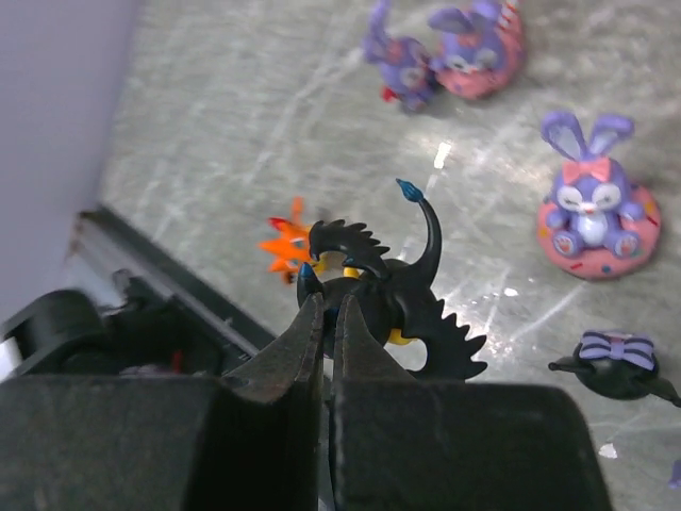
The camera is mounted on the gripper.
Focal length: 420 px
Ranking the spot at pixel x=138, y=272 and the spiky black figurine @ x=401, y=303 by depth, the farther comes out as the spot at pixel x=138, y=272.
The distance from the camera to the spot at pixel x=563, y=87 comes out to 26 centimetres.
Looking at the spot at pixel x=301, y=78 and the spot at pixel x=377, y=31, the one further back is the spot at pixel x=301, y=78.
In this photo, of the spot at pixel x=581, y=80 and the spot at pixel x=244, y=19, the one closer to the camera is the spot at pixel x=581, y=80.
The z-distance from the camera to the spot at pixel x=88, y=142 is 61 centimetres.
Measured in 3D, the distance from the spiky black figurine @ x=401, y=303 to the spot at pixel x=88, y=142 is 63 centimetres.
